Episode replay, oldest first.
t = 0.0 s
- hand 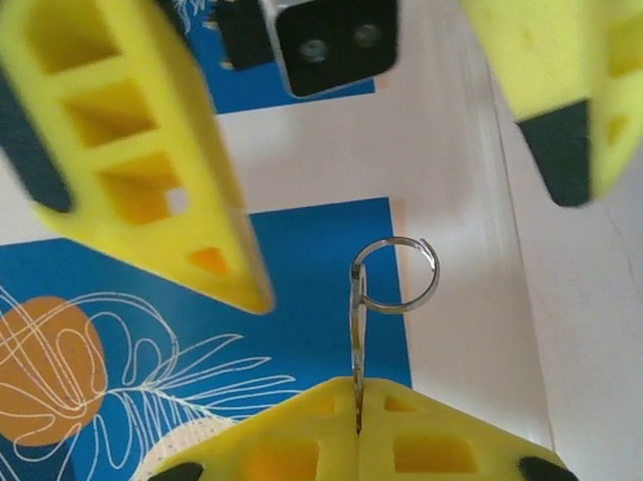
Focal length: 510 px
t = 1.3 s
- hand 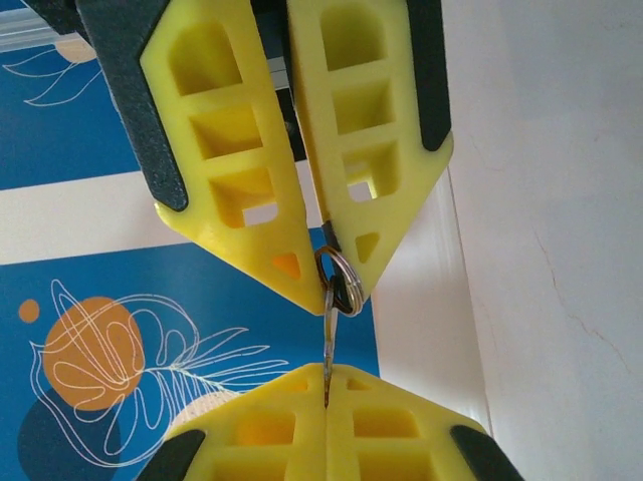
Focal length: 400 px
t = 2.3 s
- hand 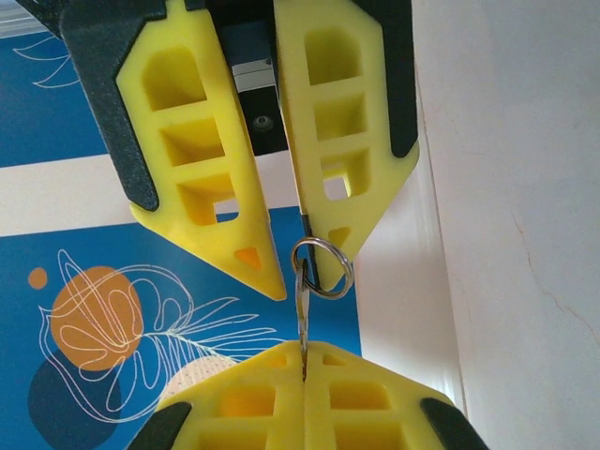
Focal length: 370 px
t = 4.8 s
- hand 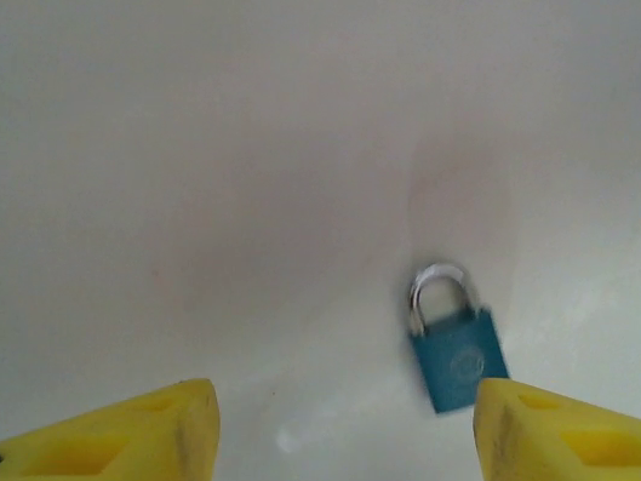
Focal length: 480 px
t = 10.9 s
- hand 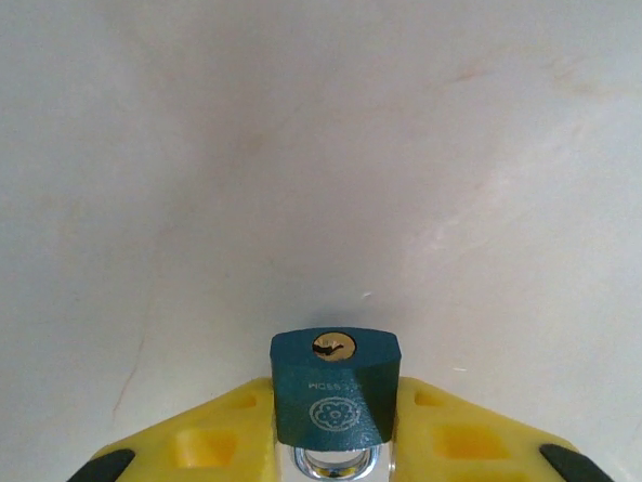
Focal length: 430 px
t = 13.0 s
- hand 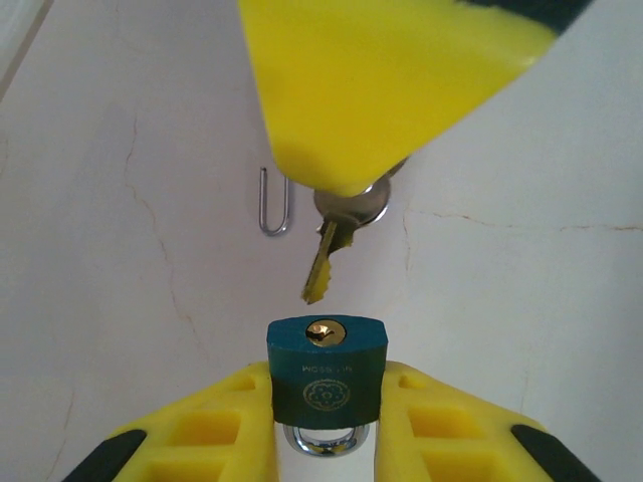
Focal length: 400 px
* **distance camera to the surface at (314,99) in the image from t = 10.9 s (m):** 0.081
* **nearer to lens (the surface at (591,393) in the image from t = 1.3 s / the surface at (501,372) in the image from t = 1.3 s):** surface at (591,393) in the image from t = 1.3 s
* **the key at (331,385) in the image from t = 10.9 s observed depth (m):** 0.078
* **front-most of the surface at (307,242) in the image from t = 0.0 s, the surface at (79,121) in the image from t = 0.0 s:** surface at (79,121) in the image from t = 0.0 s
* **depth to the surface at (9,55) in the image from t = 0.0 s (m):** 0.068
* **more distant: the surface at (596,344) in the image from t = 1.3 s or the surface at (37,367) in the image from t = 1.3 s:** surface at (37,367) in the image from t = 1.3 s
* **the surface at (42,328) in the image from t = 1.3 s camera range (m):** 0.587
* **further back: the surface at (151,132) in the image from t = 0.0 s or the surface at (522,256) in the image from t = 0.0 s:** surface at (522,256) in the image from t = 0.0 s
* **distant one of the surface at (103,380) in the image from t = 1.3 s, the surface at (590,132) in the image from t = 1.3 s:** surface at (103,380) in the image from t = 1.3 s
